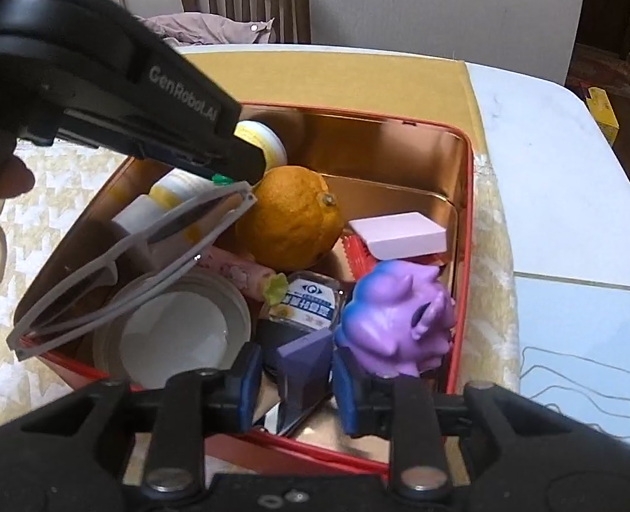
Q: what is distance between pixel [568, 119] and pixel [137, 130]
Measure in cm. Roughly is fine. Number only.
A: 38
Q: What's the distance to pixel [142, 83] from the camera position? Measure in cm. Roughly is fine. Number only.
A: 9
Q: is pixel [568, 119] nearer to camera compared to pixel [36, 13]
Answer yes or no.
A: No
